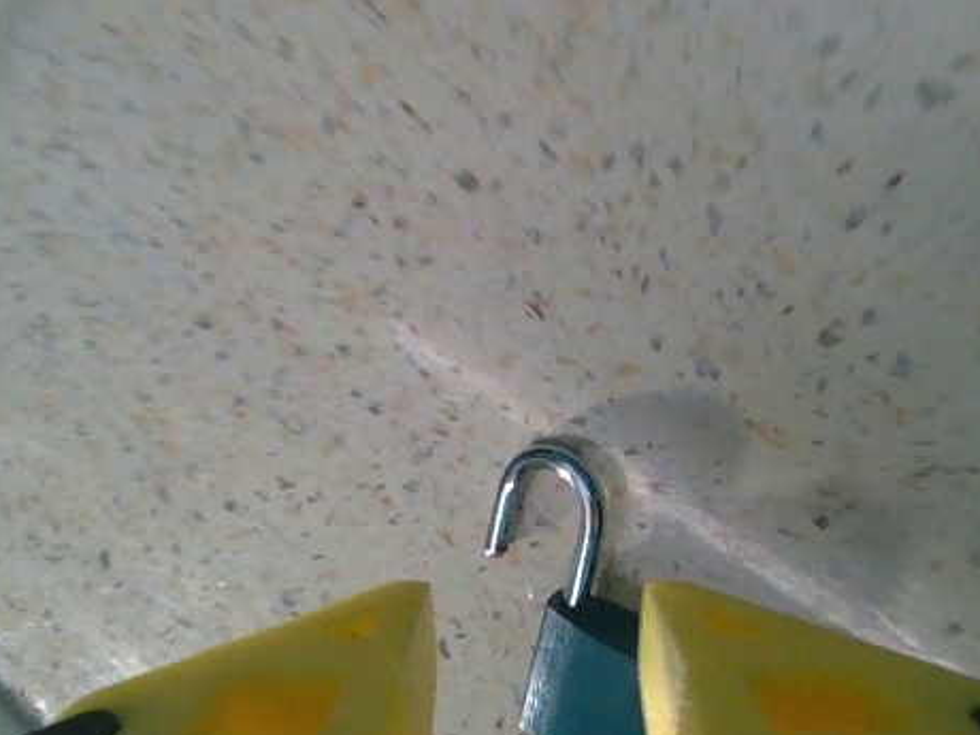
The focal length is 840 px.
From the fingertips, the distance to the padlock comes to 48 mm.
